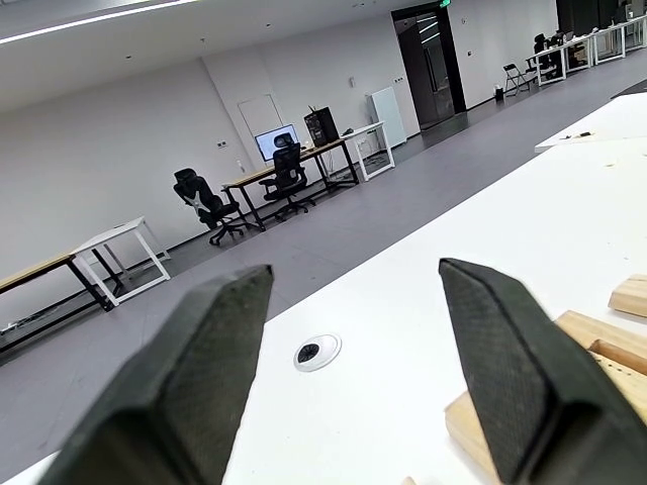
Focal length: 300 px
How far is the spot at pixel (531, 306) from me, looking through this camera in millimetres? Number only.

64

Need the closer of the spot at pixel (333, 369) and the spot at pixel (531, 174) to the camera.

spot at pixel (333, 369)

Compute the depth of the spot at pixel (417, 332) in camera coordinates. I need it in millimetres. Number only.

349

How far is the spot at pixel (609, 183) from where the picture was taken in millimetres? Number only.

515

